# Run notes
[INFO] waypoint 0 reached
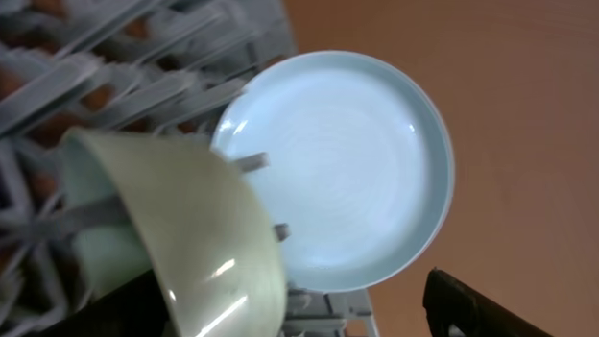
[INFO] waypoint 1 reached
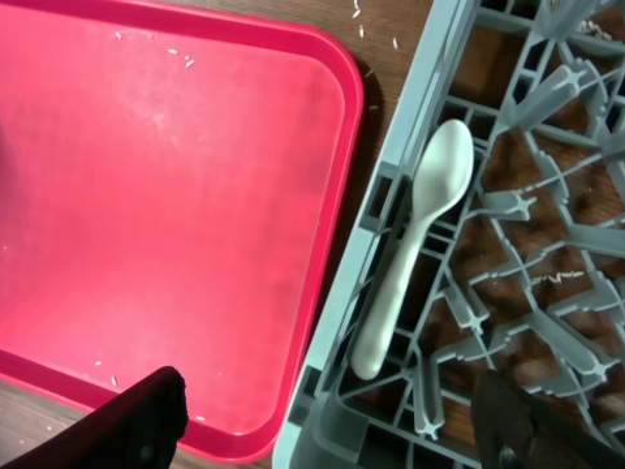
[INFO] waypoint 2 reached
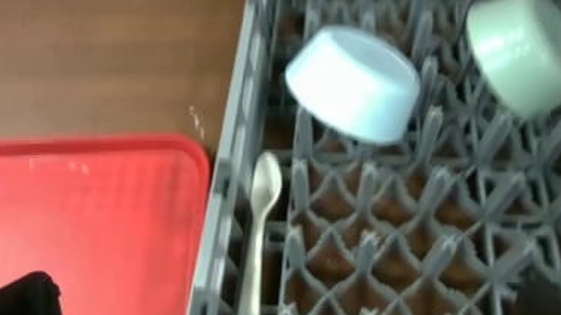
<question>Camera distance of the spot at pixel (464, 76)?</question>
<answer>19.0 inches</answer>
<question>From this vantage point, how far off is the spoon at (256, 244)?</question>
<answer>15.5 inches</answer>
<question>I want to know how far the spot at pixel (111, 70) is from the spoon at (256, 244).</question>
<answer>11.4 inches</answer>
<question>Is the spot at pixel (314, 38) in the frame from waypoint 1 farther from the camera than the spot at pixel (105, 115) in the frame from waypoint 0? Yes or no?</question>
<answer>yes</answer>
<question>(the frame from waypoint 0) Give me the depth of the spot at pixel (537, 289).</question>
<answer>15.8 inches</answer>
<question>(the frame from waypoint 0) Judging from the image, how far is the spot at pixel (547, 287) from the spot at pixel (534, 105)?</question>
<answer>9.3 inches</answer>
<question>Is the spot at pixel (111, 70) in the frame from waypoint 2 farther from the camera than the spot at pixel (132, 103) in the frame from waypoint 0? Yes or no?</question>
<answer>yes</answer>
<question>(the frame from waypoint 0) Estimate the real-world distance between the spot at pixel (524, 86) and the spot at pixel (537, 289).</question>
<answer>10.2 inches</answer>
